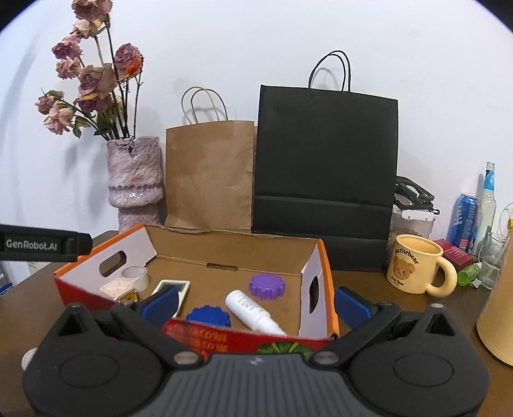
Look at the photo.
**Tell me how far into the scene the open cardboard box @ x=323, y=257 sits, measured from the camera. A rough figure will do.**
30cm.

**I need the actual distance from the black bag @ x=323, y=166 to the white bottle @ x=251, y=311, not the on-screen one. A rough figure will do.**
I get 26cm.

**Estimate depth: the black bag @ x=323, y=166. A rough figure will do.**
About 38cm from the camera.

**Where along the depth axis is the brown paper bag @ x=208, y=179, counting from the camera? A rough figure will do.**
46cm, roughly.

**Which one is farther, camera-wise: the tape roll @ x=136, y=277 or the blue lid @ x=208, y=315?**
The tape roll.

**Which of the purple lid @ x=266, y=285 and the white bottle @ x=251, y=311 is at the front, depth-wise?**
Should be the white bottle.

